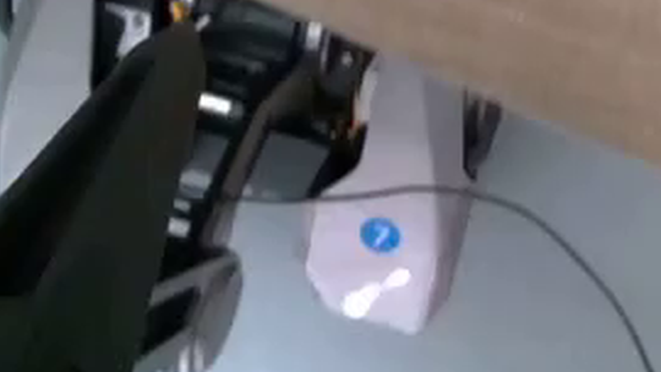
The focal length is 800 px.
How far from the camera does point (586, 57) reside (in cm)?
27.2

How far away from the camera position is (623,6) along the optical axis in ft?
0.851

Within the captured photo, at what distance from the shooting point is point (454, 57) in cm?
28.5

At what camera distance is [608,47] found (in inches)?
10.56

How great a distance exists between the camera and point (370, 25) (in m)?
0.288

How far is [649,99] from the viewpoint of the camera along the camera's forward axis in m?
0.274

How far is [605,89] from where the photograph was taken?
276mm
